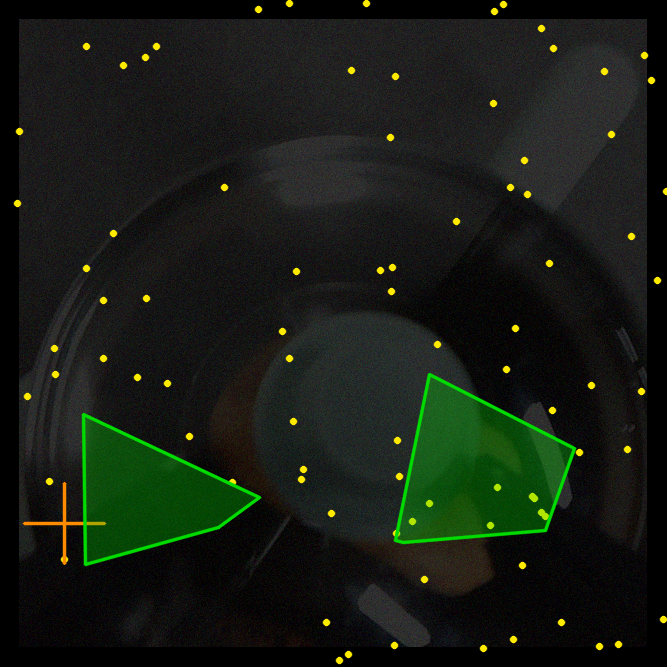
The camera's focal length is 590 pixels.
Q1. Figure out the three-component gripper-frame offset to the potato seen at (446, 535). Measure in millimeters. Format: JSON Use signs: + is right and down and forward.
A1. {"right_mm": 29, "down_mm": 33, "forward_mm": 22}

